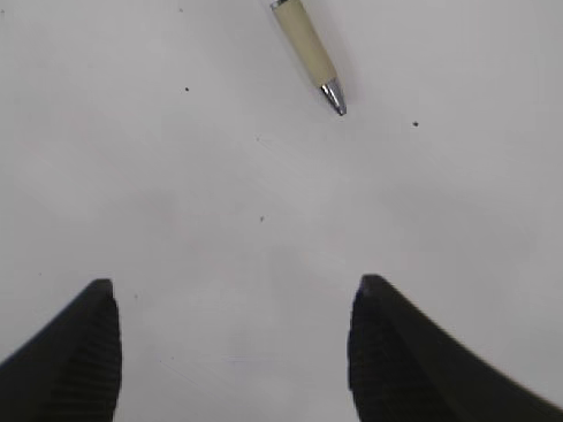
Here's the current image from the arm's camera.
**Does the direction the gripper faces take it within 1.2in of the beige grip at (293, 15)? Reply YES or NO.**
NO

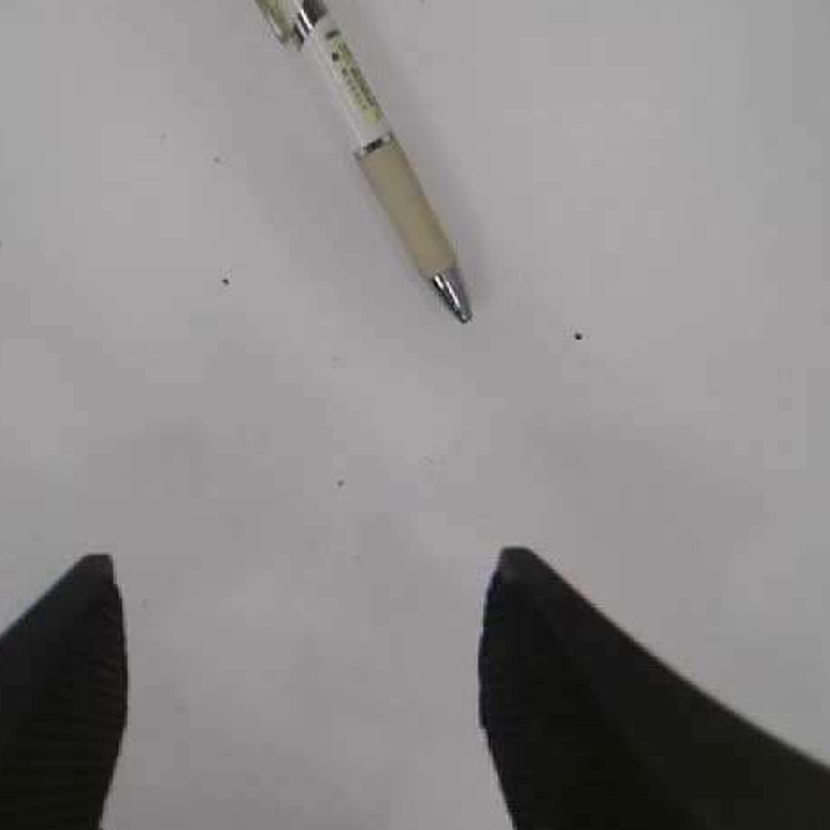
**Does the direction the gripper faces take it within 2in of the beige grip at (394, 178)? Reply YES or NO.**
YES

